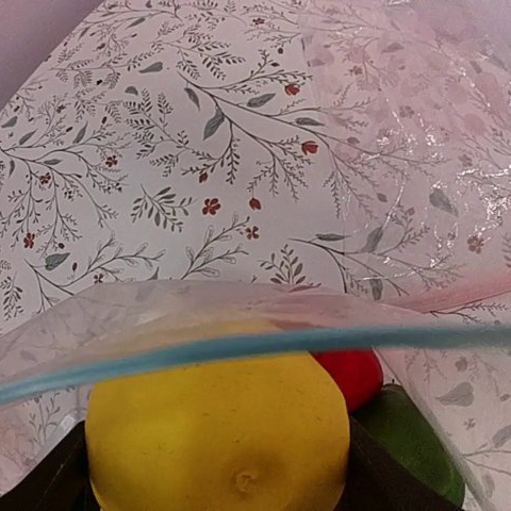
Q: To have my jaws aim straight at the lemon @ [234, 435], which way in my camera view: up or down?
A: Up
